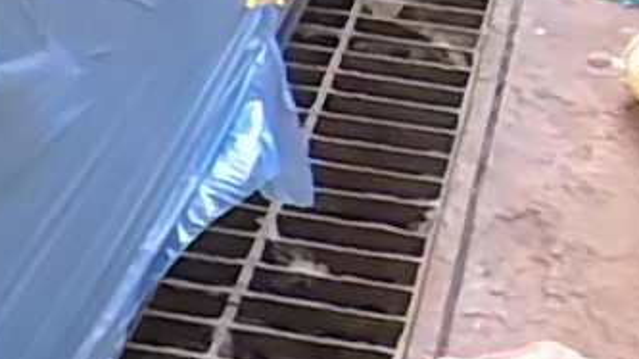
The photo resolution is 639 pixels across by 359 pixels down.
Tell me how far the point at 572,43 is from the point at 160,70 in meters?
0.776

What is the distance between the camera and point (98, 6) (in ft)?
2.176

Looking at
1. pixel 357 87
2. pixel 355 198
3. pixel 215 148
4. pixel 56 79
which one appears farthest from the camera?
pixel 357 87

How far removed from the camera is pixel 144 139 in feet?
2.718

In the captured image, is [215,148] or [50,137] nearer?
[50,137]

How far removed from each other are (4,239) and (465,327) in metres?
0.583

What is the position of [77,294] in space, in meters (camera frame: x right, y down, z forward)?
(-0.161, 0.077, 0.788)

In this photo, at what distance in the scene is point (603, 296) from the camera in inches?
46.24

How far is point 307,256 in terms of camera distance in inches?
47.18

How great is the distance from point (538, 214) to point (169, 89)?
21.15 inches

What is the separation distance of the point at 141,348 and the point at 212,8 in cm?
38.8

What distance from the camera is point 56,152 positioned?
682 mm

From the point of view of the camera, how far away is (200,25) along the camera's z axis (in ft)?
2.854

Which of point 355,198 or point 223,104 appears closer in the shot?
point 223,104

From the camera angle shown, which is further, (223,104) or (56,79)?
(223,104)

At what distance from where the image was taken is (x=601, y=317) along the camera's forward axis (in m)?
1.158

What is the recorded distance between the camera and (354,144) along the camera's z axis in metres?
1.320

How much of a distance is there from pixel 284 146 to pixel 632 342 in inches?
16.26

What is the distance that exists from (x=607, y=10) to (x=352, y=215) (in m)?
0.501

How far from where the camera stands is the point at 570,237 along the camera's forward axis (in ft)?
4.029

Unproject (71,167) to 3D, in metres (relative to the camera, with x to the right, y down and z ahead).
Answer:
(-0.152, -0.008, 0.717)

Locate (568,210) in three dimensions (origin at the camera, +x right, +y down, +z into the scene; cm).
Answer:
(27.8, 3.5, 125.3)

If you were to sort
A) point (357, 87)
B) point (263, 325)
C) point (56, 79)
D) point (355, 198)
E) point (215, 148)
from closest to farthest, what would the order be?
1. point (56, 79)
2. point (215, 148)
3. point (263, 325)
4. point (355, 198)
5. point (357, 87)
